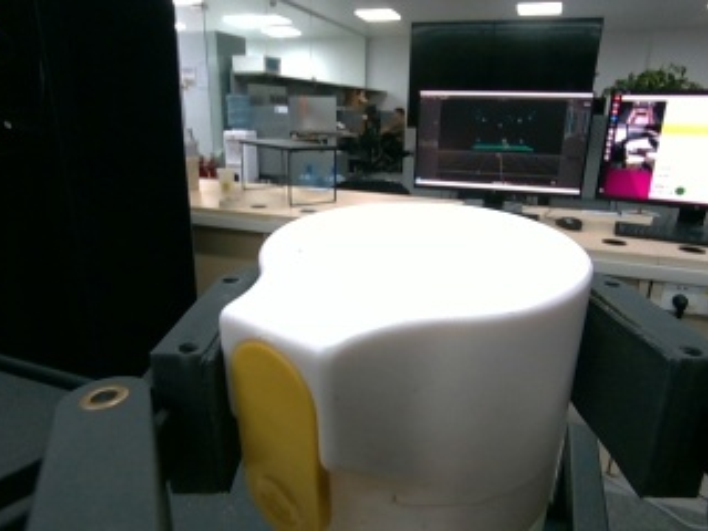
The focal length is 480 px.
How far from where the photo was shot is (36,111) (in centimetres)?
122.8

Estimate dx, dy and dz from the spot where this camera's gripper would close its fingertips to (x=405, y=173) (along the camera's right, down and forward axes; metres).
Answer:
(0.461, -0.836, 4.220)

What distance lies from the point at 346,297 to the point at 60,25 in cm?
148.9

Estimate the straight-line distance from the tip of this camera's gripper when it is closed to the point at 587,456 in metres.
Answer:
0.127

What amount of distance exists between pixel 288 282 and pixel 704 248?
161.0 cm

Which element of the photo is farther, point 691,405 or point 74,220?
point 74,220

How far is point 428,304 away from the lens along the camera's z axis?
0.206 feet

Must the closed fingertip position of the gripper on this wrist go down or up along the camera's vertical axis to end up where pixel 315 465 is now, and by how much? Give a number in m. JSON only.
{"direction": "down", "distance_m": 0.018}

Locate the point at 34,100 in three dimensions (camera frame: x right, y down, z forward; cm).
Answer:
(-80.3, -41.5, 122.6)

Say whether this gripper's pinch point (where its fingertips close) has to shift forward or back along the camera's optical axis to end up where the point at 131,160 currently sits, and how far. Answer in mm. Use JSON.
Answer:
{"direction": "forward", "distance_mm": 1180}

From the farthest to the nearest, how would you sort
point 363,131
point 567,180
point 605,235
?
point 363,131, point 567,180, point 605,235

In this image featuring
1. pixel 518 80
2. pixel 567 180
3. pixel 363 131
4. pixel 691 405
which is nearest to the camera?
pixel 691 405

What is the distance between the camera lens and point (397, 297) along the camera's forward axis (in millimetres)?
65

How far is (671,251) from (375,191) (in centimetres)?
124.2

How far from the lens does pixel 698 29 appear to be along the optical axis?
4.105 meters

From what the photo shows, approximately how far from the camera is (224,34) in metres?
4.500

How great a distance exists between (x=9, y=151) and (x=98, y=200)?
225 mm

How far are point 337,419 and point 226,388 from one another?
0.022 meters

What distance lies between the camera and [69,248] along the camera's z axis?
1305 millimetres

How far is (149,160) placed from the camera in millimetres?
1282

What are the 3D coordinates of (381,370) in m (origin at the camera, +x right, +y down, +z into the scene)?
(0.004, 0.013, 0.060)

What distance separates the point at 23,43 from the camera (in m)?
1.195

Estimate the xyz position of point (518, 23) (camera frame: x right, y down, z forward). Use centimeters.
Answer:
(115.4, -169.3, 331.5)

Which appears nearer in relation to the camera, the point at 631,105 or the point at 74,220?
the point at 74,220

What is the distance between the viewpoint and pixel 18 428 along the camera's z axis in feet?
0.774

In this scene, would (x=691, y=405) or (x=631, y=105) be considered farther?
(x=631, y=105)

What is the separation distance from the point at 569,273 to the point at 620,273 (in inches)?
52.44
